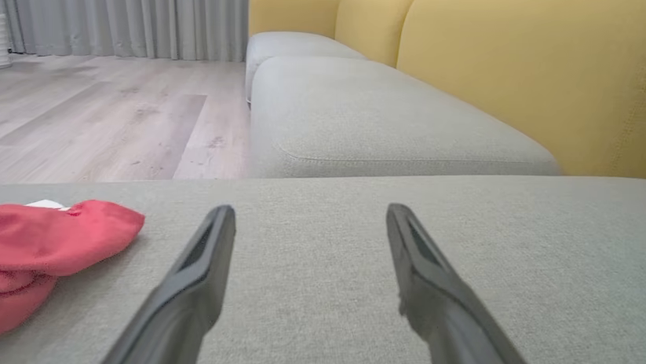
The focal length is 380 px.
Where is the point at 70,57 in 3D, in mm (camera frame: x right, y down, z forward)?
(-2108, -1038, 3088)

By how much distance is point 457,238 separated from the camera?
0.335 metres

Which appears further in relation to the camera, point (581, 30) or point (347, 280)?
point (581, 30)

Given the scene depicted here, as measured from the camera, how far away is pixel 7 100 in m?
1.904

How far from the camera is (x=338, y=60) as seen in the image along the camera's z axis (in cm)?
141.3

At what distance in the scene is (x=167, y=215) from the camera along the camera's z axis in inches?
13.27

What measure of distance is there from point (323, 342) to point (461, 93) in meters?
1.065

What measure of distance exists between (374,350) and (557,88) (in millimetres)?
788

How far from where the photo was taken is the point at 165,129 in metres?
1.685

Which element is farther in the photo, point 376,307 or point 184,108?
point 184,108

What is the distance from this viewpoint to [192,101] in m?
2.137

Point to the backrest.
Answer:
[591,67]

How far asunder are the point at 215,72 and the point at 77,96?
1.102 meters

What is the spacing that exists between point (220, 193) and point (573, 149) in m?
0.697

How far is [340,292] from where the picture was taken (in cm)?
26.1

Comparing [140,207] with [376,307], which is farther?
[140,207]

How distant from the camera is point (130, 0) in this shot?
3.169 meters

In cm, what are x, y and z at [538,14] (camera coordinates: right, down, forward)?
(48.1, -37.5, 86.7)
